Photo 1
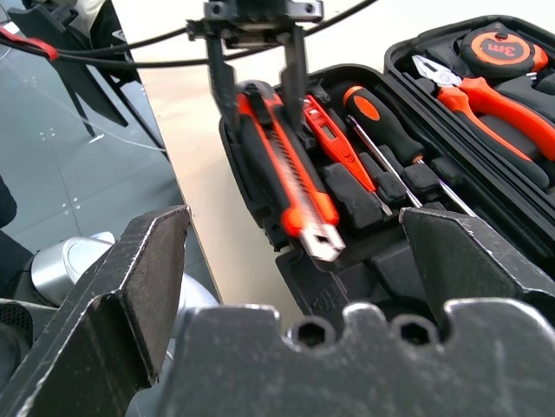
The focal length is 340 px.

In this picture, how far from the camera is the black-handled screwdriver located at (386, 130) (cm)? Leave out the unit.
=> 24.7
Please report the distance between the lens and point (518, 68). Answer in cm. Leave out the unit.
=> 26.8
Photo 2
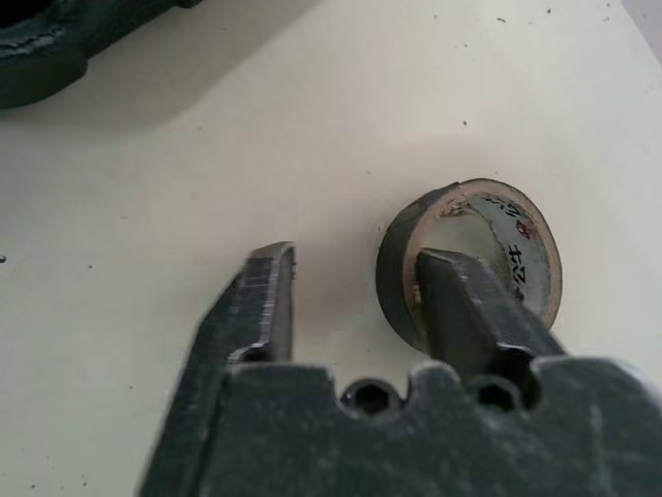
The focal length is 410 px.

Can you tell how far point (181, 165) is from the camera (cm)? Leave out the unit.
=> 10.2
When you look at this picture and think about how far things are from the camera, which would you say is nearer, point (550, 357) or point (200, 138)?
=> point (550, 357)
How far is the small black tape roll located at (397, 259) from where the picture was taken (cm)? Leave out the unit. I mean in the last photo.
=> 11.2
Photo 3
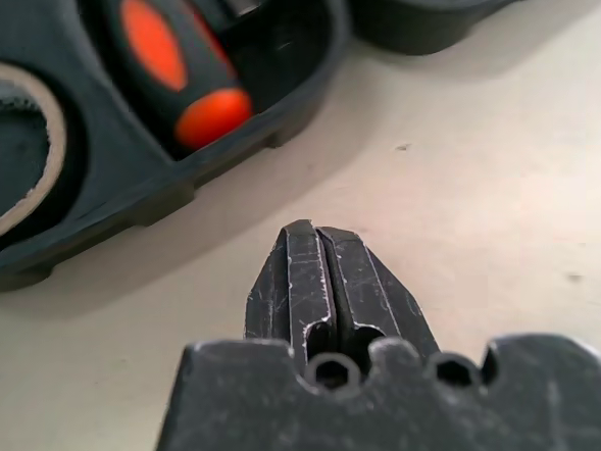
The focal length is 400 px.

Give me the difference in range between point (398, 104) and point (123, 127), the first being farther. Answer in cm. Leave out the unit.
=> 2.9
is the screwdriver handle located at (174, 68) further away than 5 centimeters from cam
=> Yes
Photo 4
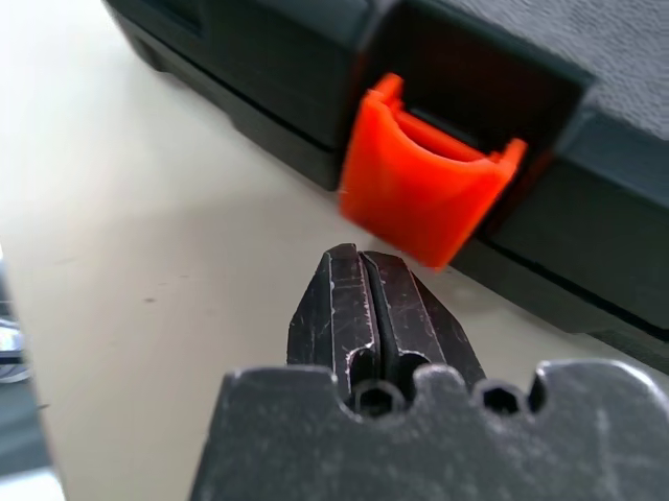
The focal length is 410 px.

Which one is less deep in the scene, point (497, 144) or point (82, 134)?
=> point (497, 144)
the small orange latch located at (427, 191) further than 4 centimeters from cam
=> Yes
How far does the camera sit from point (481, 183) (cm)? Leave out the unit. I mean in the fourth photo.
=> 6.5
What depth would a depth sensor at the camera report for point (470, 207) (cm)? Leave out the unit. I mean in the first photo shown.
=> 21.4
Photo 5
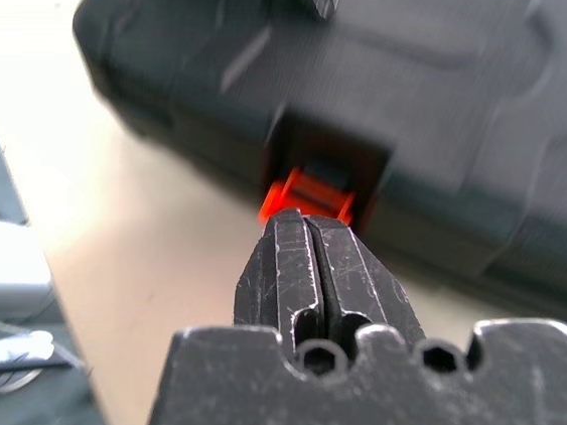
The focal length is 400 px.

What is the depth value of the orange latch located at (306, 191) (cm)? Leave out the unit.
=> 12.7
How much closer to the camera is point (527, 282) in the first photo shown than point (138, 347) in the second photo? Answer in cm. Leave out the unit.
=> 3.8
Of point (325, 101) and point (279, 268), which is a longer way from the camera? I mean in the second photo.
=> point (325, 101)
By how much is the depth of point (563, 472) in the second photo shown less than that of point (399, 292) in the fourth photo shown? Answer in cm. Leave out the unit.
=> 2.6
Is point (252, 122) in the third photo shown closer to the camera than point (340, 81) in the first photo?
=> Yes
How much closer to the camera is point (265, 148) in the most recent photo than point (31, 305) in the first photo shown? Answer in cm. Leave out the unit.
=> 19.3
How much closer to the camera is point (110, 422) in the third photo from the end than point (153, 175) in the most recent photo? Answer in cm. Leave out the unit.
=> 7.9
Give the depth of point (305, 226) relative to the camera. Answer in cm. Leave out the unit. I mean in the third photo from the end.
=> 9.3
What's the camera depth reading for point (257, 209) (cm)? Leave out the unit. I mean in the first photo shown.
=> 21.1
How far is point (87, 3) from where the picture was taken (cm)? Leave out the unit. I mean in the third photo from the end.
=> 11.8
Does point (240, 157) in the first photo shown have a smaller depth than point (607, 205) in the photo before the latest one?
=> No
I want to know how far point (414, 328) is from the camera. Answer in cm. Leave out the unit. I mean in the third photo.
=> 6.6
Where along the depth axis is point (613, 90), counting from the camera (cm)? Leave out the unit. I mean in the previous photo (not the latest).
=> 6.3
